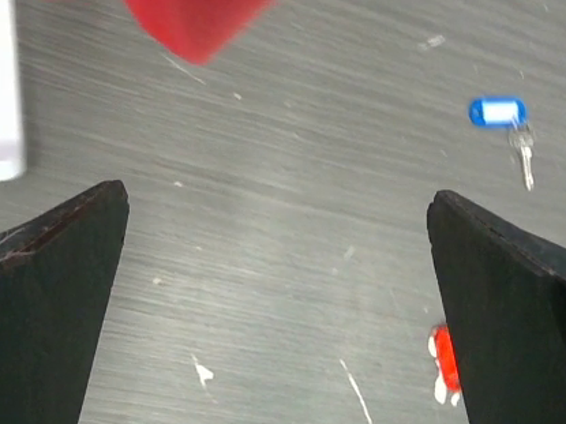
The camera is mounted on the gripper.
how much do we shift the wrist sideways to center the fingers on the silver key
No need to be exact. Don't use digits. Right nineteen centimetres.
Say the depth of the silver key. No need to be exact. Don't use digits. Forty-three centimetres.
